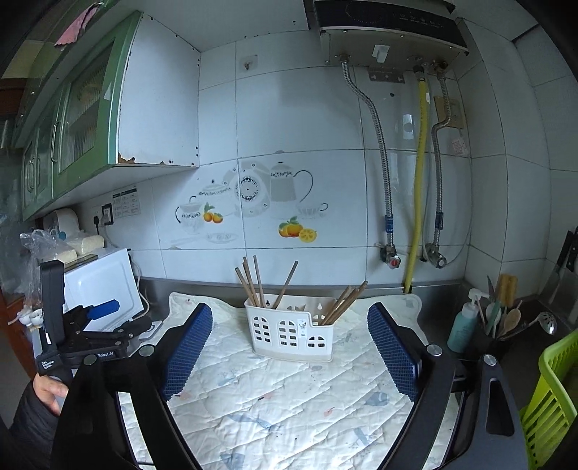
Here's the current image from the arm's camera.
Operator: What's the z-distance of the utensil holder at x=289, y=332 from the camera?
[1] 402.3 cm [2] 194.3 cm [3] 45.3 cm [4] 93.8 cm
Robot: 3
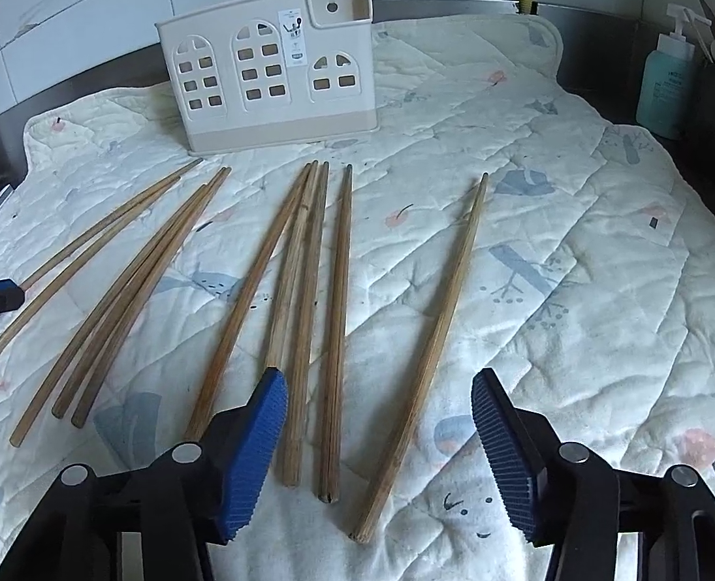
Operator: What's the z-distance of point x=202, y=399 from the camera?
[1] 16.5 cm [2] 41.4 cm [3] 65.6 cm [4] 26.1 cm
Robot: 1
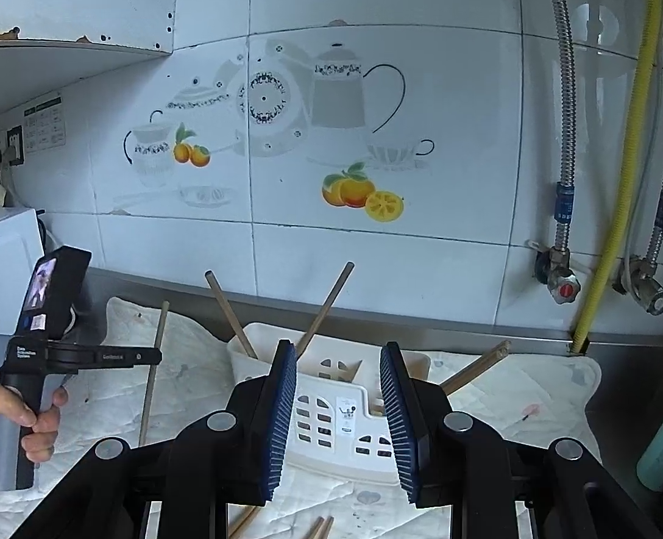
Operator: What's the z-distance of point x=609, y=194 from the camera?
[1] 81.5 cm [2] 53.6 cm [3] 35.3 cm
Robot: 3
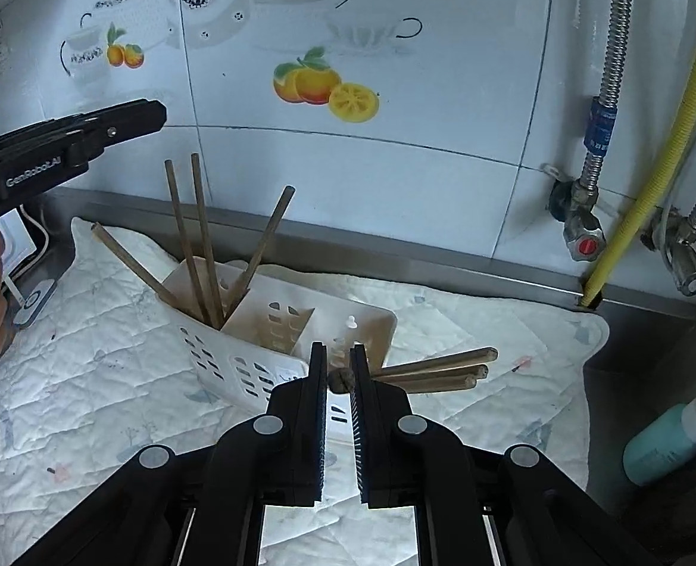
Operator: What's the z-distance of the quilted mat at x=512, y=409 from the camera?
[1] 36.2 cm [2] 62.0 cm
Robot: 1
